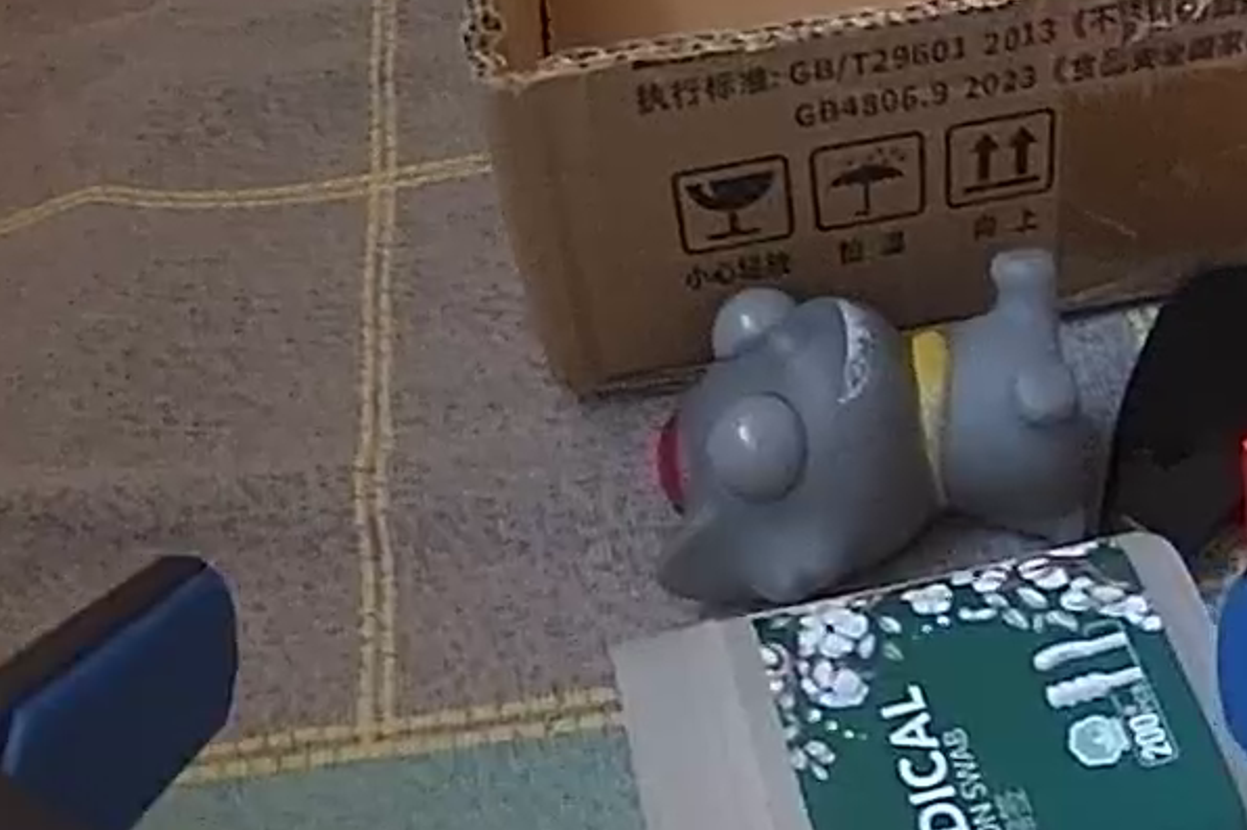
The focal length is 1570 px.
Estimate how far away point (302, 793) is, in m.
0.241
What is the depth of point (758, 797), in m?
0.190
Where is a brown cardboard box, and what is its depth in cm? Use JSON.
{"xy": [762, 53], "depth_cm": 25.2}
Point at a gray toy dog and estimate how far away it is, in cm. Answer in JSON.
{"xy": [821, 440], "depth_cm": 24.4}
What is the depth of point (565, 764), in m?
0.242
